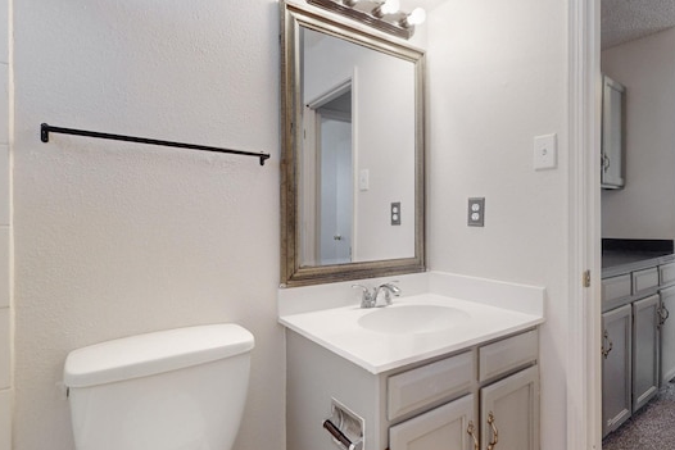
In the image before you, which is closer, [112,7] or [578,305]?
[112,7]

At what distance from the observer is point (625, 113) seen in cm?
276

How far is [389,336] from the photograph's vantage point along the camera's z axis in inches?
45.9

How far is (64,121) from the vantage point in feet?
3.40

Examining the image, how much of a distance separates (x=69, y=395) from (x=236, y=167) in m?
0.78

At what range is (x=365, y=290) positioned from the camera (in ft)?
5.01

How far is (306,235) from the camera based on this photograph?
1444 millimetres

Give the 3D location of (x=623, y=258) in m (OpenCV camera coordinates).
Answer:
(1.64, 0.19, 2.25)

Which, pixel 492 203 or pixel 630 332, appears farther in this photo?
pixel 630 332

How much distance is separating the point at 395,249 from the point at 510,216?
0.48 meters

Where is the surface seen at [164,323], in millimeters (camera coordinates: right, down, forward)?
(-531, 304, 1185)

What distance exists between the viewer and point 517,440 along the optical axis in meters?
1.31

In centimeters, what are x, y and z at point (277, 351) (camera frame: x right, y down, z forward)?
(-22, 46, 140)

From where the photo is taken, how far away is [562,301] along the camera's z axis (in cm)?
133

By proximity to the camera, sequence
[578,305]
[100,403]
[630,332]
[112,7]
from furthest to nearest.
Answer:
[630,332], [578,305], [112,7], [100,403]

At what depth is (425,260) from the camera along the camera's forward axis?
1.78m

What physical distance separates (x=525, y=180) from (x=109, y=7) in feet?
4.79

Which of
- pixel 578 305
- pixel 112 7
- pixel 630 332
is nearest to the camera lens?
pixel 112 7

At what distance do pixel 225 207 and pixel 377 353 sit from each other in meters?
0.68

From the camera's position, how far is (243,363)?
112 centimetres

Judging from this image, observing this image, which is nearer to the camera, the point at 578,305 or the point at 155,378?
the point at 155,378

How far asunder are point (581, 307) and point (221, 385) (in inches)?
46.3

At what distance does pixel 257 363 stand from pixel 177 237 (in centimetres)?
52
